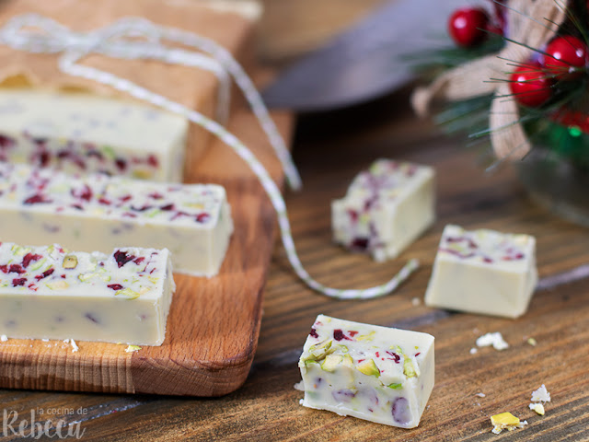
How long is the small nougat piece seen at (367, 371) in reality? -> 37 mm
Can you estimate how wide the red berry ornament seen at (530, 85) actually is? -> 13 mm
